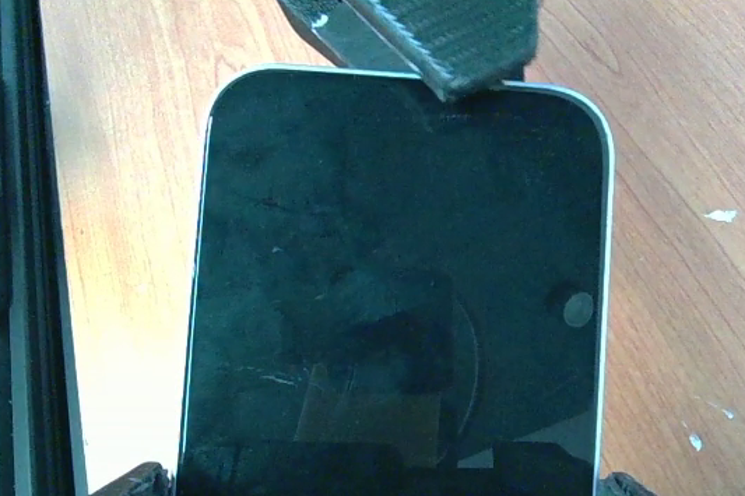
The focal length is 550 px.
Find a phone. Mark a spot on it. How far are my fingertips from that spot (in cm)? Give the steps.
Where the fingertips would meet: pixel (384, 489), depth: about 9.6 cm
Phone: pixel (386, 481), depth: about 8.9 cm
Forward = object depth - fingertip depth = 8.9 - 9.6 = -0.7 cm
Right of the fingertips: about 0.0 cm
Down from the fingertips: about -0.3 cm
Total distance = sqrt(forward^2 + right^2 + down^2) = sqrt((-0.7)^2 + 0.0^2 + (-0.3)^2) = 0.8 cm
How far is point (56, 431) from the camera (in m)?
0.27
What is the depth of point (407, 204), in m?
0.09
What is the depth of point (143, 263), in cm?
29.6
